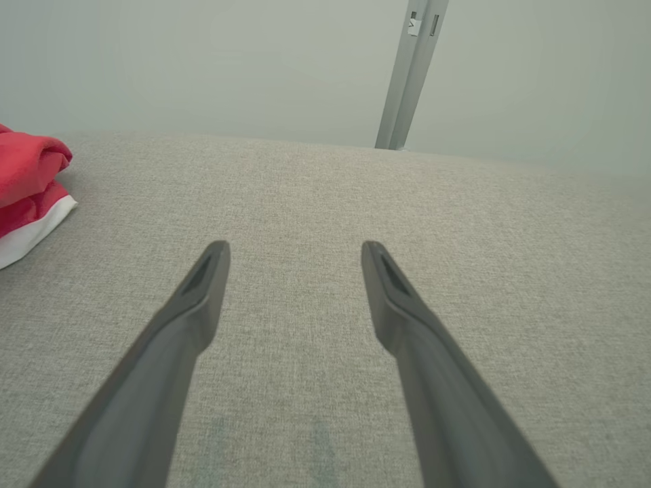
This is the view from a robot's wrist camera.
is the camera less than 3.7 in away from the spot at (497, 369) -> No.
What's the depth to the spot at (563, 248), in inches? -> 11.7 in.
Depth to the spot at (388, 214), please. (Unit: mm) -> 297 mm.
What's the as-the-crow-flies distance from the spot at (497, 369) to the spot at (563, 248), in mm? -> 156 mm.
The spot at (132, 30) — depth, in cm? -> 56.3 cm.
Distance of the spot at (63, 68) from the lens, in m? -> 0.593 m.
